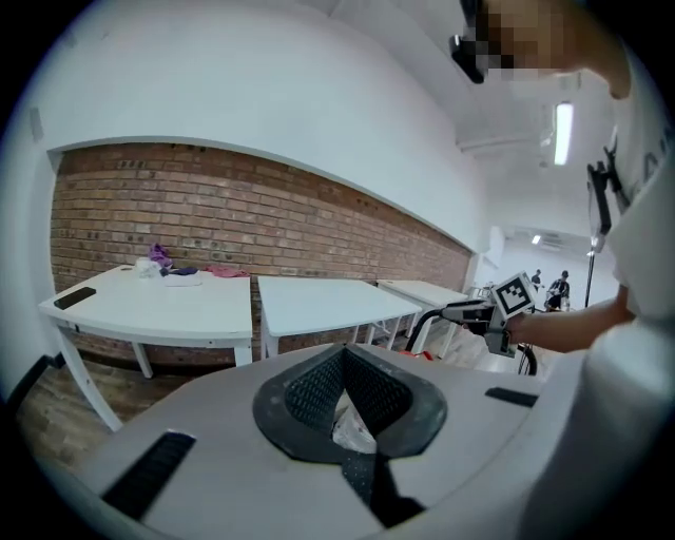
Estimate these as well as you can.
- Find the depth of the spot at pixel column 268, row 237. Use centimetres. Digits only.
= 86.8
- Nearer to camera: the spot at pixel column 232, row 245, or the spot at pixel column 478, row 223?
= spot at pixel column 232, row 245
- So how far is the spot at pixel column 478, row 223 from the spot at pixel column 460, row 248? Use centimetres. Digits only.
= 68.5
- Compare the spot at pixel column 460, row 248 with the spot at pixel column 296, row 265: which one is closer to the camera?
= spot at pixel column 296, row 265
